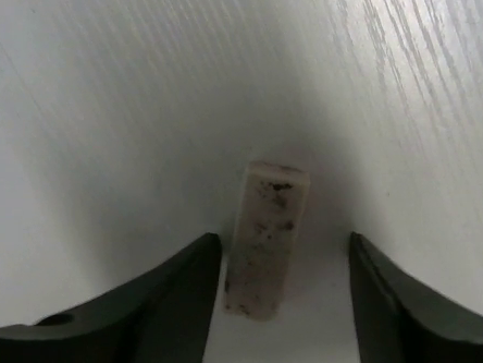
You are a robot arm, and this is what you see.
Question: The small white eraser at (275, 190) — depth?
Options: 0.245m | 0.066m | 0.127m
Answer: 0.127m

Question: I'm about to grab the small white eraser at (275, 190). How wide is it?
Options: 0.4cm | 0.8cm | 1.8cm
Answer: 1.8cm

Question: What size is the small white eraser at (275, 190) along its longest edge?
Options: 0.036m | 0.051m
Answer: 0.051m

